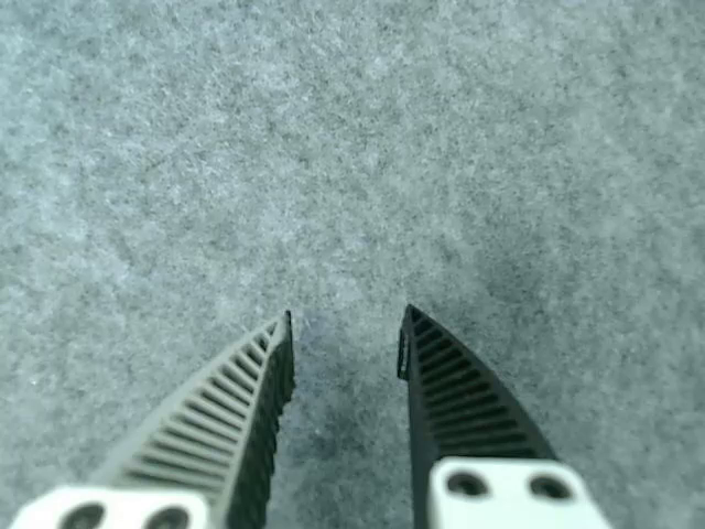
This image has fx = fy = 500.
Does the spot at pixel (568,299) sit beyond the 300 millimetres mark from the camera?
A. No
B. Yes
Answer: A
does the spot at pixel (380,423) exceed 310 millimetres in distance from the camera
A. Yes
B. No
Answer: B
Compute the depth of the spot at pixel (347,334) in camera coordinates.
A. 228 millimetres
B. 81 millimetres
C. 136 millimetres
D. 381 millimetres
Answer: C
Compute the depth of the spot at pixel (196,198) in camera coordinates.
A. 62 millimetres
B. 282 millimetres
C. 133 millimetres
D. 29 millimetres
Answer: C
